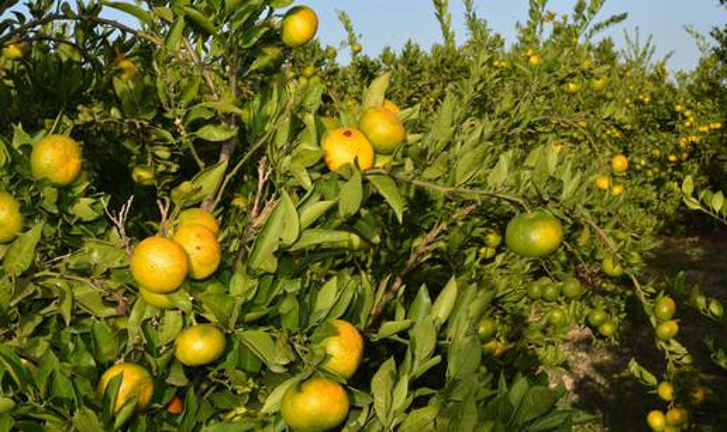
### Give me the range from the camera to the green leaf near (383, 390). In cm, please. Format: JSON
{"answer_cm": 118.7}

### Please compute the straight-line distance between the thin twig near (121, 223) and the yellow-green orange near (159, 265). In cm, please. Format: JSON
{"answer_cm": 10.0}

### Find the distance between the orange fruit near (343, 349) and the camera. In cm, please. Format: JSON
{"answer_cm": 118.2}

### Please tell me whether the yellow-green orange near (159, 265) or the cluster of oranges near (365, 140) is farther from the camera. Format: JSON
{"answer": "cluster of oranges"}

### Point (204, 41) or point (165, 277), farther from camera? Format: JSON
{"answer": "point (204, 41)"}

